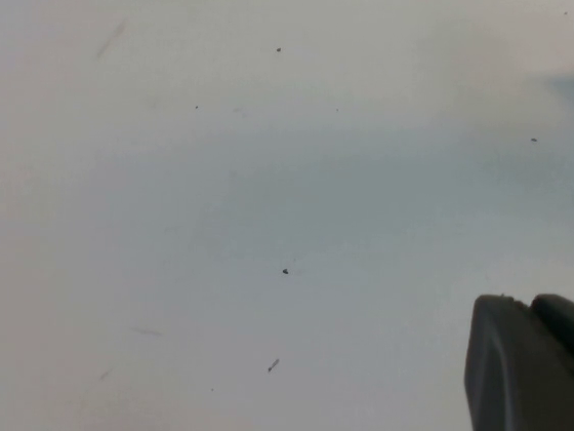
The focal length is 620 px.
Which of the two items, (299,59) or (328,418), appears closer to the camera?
(328,418)

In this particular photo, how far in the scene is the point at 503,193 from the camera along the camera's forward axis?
33.5 centimetres

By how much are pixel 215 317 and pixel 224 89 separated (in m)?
0.18

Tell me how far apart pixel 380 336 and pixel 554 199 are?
0.411 feet

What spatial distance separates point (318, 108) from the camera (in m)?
0.40

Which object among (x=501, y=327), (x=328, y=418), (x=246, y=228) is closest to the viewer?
(x=501, y=327)

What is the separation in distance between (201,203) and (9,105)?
0.561 ft

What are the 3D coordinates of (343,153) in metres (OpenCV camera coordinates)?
(0.034, -0.037, 0.366)

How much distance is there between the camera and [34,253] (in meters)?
0.34

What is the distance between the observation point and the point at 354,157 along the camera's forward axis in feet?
1.19

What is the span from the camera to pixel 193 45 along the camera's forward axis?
45.2 centimetres

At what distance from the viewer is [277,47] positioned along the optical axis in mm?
442

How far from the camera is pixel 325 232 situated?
0.33 m

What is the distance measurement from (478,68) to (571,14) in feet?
0.30

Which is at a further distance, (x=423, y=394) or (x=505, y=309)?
(x=423, y=394)

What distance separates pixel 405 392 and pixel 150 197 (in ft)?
0.59

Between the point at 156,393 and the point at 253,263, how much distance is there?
81mm

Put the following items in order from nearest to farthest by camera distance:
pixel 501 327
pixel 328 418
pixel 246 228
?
pixel 501 327 → pixel 328 418 → pixel 246 228

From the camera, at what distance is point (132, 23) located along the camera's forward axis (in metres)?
0.48

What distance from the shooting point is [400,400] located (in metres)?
0.26

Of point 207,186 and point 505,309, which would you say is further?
point 207,186

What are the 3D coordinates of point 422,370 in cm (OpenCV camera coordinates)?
(5.8, 6.7, 26.9)

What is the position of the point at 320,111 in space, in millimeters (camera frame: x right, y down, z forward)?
(21, -66, 392)
